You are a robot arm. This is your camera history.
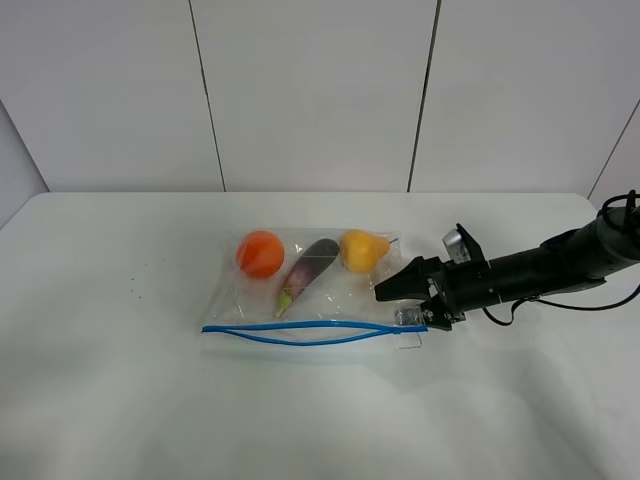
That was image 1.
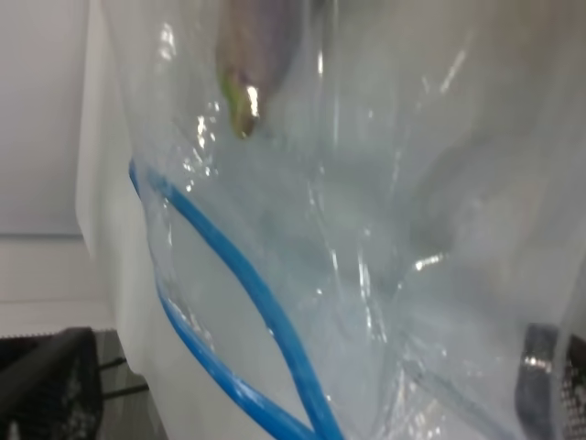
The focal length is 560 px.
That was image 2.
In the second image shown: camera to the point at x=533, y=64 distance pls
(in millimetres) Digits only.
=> 150
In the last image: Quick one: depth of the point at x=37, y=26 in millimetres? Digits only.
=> 727
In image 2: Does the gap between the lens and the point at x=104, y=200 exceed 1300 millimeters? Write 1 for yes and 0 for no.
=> 0
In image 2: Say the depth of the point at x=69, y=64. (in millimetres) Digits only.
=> 764
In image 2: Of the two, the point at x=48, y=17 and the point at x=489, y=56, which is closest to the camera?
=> point at x=489, y=56
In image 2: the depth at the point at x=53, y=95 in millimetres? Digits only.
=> 782
